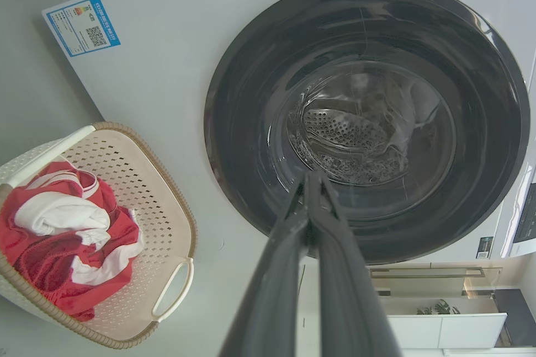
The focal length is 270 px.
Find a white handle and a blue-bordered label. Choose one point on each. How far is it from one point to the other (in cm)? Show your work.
White handle: at (187, 262), depth ≈ 50.3 cm
Blue-bordered label: at (79, 21), depth ≈ 40.4 cm
Offset in the image plane ≈ 43.0 cm
Depth offset = 50.3 − 40.4 = 9.9 cm
Straight-line distance = √(offset in the image plane² + depth offset²) = √(43.0² + 9.9²) = 44.1 cm
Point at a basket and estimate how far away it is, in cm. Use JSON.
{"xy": [106, 150], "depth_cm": 41.6}
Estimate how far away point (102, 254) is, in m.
0.446
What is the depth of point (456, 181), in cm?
44.6
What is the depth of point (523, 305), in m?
2.818
